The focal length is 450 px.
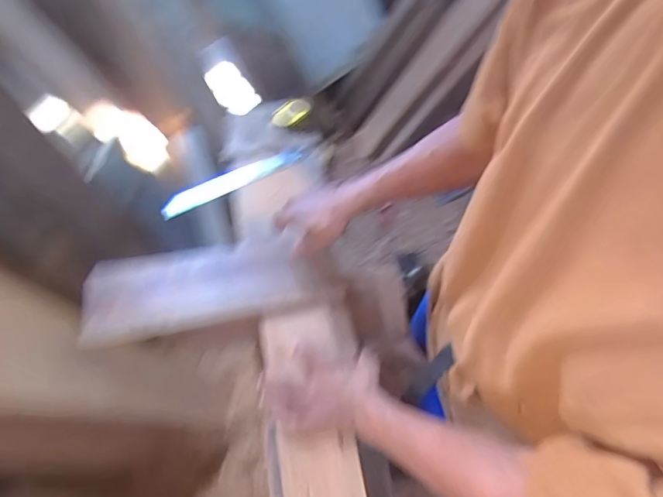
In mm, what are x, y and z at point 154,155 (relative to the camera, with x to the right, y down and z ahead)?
(-442, -231, 1113)

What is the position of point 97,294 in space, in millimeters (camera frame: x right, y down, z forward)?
(-363, 72, 693)

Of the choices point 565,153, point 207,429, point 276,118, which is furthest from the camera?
point 207,429

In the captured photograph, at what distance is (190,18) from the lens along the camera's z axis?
4.120 ft

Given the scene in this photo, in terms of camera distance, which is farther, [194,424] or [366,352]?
[194,424]

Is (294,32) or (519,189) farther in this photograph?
(294,32)

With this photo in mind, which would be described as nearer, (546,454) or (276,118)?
(546,454)

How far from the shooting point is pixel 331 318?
2.267 ft

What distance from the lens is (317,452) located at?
0.587 metres

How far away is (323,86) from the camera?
1782 mm

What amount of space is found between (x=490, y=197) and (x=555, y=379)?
0.473ft

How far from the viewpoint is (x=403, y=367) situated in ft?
4.283

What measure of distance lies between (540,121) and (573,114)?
22 mm

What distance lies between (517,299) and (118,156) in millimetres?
967

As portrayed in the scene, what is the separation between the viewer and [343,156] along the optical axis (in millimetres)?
1638

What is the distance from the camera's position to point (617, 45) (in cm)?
22.8

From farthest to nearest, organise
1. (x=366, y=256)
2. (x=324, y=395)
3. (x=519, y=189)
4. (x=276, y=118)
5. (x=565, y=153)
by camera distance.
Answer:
1. (x=366, y=256)
2. (x=276, y=118)
3. (x=324, y=395)
4. (x=519, y=189)
5. (x=565, y=153)

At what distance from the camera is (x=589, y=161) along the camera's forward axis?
252 millimetres

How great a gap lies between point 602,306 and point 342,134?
4.940ft

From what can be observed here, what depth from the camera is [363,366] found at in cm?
61.8

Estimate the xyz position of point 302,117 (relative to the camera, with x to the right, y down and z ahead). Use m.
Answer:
(-0.063, -0.285, 0.968)

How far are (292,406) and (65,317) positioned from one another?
1.295ft

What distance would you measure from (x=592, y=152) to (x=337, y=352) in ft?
1.624
